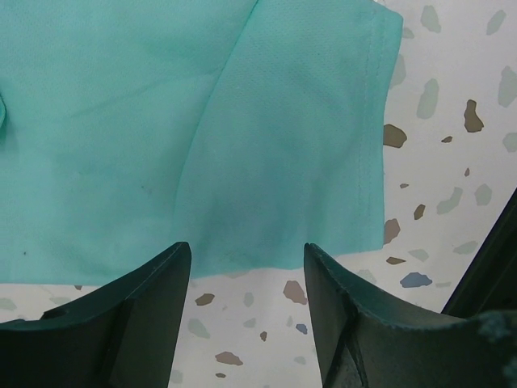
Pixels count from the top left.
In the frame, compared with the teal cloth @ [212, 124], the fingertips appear lower.
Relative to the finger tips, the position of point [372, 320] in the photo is lower.
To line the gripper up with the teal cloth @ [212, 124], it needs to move 19mm left.
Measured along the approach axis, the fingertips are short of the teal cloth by 63mm.
